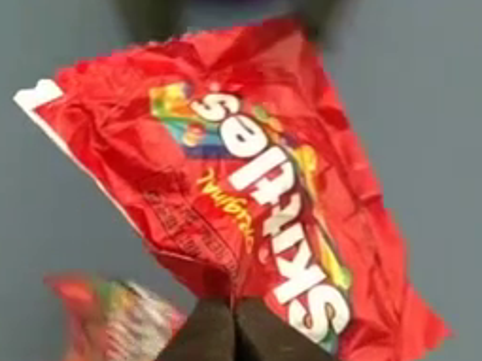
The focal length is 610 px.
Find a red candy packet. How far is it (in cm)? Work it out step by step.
Pixel: (199, 120)
Opposite edges: (142, 47), (418, 356)
Apparent size = √((418 - 142)² + (356 - 47)²) = 414 px
Actual size ≈ 9.6 cm
Distance = focal length · actual size / apparent size = 610 · 9.6 / 414 = 14.1 cm
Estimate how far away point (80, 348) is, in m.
0.200
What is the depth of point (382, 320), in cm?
14.1
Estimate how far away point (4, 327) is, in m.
0.233
